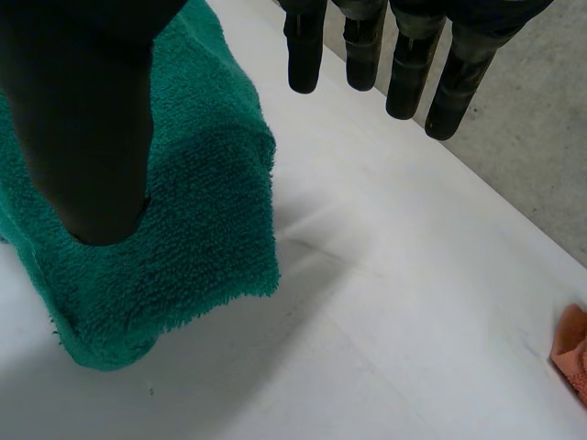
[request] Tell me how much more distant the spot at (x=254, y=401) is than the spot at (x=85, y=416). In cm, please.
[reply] Behind the spot at (x=85, y=416), at a greater camera distance, sits the spot at (x=254, y=401), by 3.2cm.
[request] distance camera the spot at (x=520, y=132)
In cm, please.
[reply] The distance from the camera to the spot at (x=520, y=132) is 58.7cm.
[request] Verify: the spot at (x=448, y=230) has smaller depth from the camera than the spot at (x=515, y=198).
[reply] yes
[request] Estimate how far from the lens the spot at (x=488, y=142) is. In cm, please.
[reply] The spot at (x=488, y=142) has a depth from the camera of 61.7cm.
